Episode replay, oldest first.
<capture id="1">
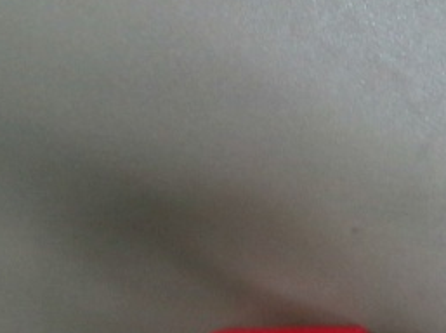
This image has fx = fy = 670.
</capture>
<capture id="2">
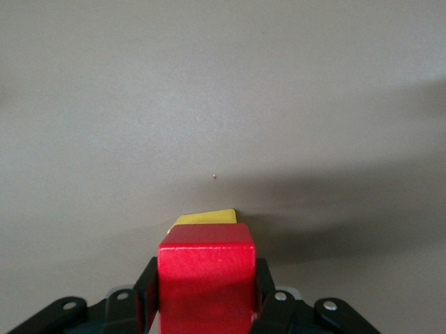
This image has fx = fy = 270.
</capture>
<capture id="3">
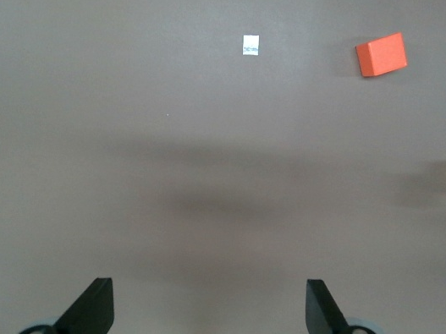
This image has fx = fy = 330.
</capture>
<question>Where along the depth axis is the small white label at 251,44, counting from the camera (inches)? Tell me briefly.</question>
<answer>Depth: 19.9 inches.</answer>
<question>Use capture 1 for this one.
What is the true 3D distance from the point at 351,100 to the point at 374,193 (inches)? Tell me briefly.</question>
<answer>Just about 1.1 inches.</answer>
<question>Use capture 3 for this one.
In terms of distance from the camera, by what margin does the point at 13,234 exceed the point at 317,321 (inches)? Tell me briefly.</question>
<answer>It's 18.3 inches deeper.</answer>
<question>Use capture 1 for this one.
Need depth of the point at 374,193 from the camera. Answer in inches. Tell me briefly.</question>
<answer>It's roughly 7.5 inches from the lens.</answer>
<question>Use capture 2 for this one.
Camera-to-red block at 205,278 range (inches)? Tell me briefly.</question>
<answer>It's 5.4 inches away.</answer>
